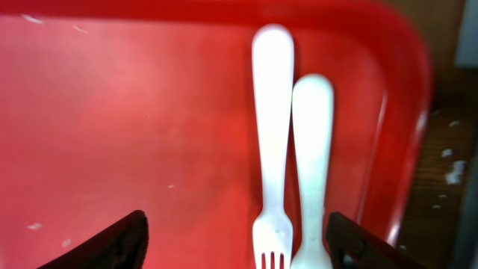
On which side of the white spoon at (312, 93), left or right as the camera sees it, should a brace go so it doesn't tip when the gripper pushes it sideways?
right
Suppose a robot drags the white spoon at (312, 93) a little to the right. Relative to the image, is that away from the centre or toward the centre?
away from the centre
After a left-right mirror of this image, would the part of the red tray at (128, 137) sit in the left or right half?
right
